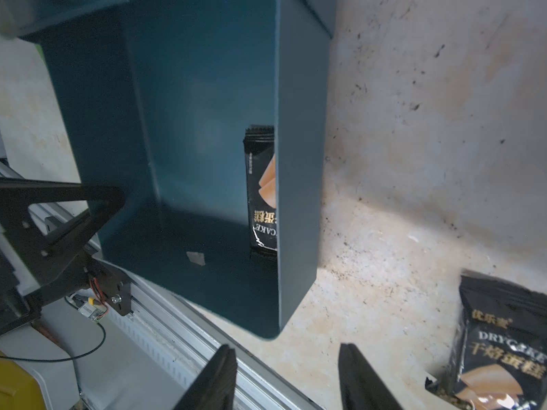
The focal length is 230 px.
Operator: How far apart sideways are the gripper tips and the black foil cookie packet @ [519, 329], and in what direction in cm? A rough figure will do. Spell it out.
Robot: Eleven centimetres right.
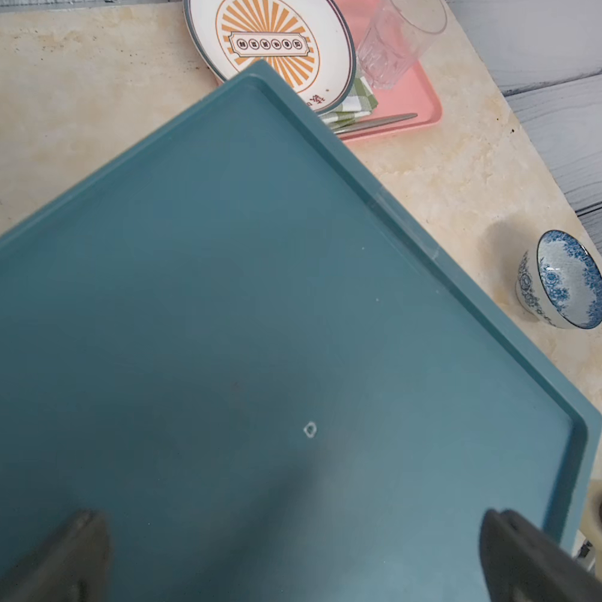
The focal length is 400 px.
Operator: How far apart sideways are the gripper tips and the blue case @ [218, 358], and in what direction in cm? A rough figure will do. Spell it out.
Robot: Two centimetres left.
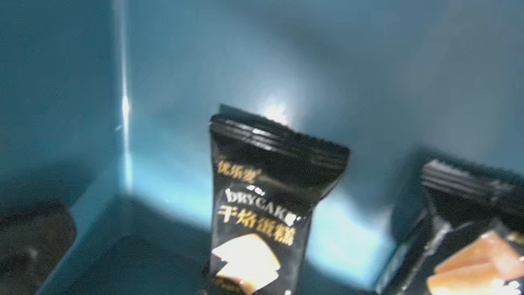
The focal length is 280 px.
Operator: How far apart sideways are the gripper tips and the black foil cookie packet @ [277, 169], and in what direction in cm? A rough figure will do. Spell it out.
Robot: One centimetre left.
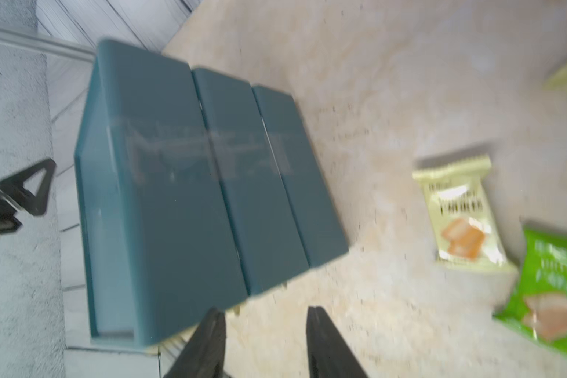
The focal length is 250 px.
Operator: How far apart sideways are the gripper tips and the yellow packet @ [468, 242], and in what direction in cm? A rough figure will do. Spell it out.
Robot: Fifteen centimetres right.
